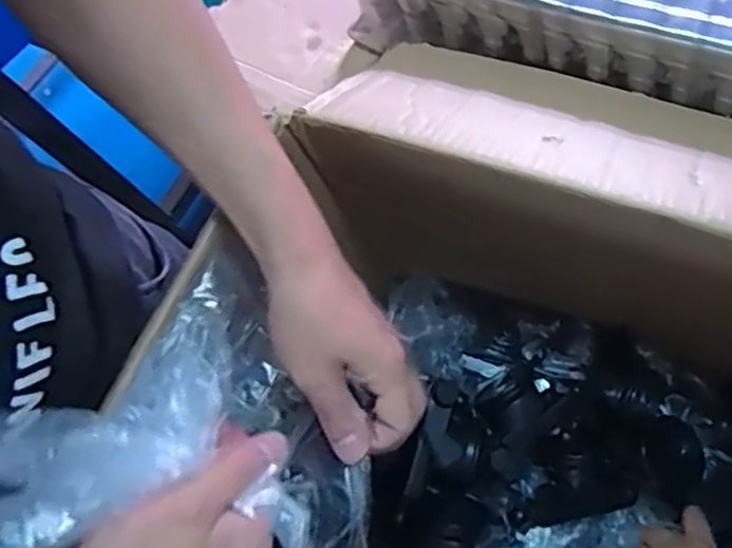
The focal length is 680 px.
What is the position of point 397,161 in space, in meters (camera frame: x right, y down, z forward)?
(0.022, -0.074, 0.438)

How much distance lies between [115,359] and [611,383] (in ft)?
1.261

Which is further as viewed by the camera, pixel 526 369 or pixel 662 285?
pixel 526 369

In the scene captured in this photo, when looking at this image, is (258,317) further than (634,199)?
Yes

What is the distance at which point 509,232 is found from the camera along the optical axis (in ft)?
1.665

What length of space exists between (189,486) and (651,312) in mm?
370

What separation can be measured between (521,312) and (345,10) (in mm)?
340

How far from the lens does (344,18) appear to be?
632mm

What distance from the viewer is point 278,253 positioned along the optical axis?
38.9 cm

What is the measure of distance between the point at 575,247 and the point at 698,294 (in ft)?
0.318

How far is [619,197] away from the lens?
0.371m

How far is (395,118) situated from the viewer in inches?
17.10

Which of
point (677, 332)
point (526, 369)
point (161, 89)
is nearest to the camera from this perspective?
point (161, 89)

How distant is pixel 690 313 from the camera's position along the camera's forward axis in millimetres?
506

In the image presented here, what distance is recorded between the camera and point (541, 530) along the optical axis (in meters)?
0.592

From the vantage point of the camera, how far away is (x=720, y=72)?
0.412m

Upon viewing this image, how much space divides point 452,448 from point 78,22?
421 mm

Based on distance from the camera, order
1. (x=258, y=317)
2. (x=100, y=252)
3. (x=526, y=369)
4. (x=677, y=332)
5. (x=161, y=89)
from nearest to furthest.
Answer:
(x=161, y=89)
(x=258, y=317)
(x=100, y=252)
(x=677, y=332)
(x=526, y=369)

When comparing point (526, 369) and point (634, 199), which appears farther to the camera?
point (526, 369)

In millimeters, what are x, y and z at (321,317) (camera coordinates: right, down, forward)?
(-20, 21, 391)

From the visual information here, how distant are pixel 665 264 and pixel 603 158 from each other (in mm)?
96

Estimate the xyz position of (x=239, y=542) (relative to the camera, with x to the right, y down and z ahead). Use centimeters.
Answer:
(-5.3, 12.1, 36.2)

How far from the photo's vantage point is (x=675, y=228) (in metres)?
0.366
